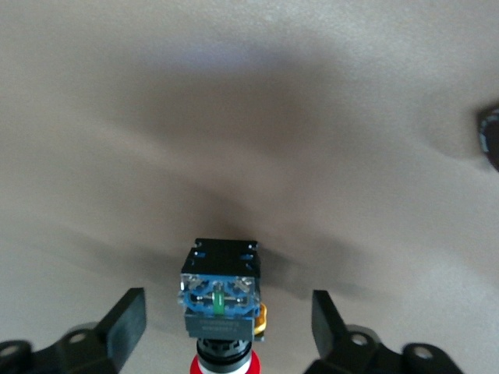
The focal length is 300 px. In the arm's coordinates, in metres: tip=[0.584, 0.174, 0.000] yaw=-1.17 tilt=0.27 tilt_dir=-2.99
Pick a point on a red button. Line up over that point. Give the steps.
Red button: pixel (221, 299)
Spot straight below the gripper: (231, 297)
Offset right in the picture ≈ -0.002 m
Offset up in the picture ≈ 0.018 m
Picture right, in the arm's axes = (cos(yaw), sin(yaw)) = (cos(-1.17), sin(-1.17)) = (0.390, -0.921)
Picture up, in the arm's axes = (-sin(yaw), cos(yaw)) = (0.921, 0.390)
Move = offset right × picture right + offset up × picture up = -0.002 × (0.390, -0.921) + 0.018 × (0.921, 0.390) = (0.016, 0.009) m
Target = tip + move = (0.584, 0.174) + (0.016, 0.009) = (0.600, 0.183) m
Length of the move = √(0.016² + 0.009²) = 0.018 m
Lined up before the move (within 0.02 m)? 0.018 < 0.02, so yes
